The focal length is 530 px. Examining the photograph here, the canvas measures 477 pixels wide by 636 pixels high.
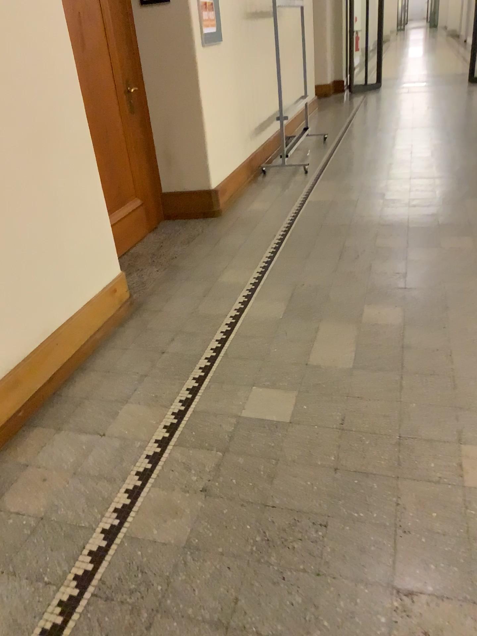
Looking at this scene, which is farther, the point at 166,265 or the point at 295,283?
the point at 166,265

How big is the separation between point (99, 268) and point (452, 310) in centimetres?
180

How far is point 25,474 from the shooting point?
1.90 m

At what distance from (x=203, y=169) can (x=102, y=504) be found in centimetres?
306

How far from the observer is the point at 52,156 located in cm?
230

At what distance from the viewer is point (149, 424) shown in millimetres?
2086

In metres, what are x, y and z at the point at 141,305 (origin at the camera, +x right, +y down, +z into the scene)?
(-0.55, -0.03, 3.02)

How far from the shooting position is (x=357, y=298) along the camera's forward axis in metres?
2.85

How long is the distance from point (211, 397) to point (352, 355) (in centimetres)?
67

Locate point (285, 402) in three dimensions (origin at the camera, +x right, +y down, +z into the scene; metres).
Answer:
(0.19, 0.37, 2.13)

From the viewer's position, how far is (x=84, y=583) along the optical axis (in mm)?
1506

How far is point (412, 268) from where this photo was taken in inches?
123

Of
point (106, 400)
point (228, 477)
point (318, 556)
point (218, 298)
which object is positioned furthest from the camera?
point (218, 298)

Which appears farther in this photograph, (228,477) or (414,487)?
(228,477)

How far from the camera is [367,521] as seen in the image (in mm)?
1593

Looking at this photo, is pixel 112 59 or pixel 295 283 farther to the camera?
pixel 112 59

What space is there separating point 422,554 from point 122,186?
3062 millimetres

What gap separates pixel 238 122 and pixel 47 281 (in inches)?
117

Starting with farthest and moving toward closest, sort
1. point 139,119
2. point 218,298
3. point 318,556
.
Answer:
1. point 139,119
2. point 218,298
3. point 318,556

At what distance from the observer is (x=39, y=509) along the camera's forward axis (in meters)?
1.76

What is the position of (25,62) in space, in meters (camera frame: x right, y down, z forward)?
(-0.85, -0.99, 2.10)

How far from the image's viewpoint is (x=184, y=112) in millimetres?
4035

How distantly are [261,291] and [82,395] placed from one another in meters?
1.20
